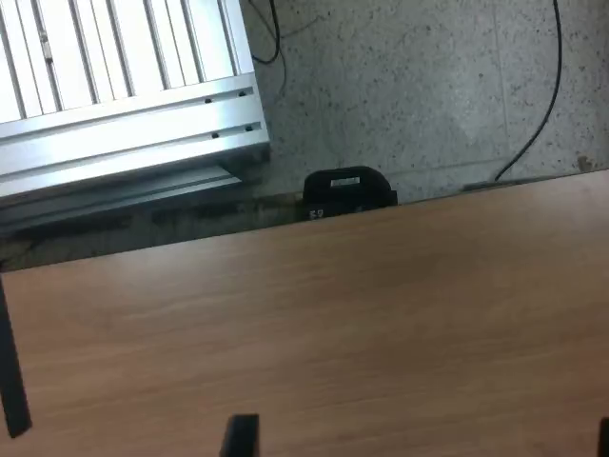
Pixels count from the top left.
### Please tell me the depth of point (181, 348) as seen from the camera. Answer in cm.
approximately 56.4 cm

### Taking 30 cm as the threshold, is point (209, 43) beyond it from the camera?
yep

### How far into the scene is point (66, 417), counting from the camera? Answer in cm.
approximately 56.2 cm

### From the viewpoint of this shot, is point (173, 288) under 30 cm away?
nope

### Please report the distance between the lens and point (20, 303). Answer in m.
approximately 0.553 m

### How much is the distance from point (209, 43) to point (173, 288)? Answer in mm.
approximately 229 mm

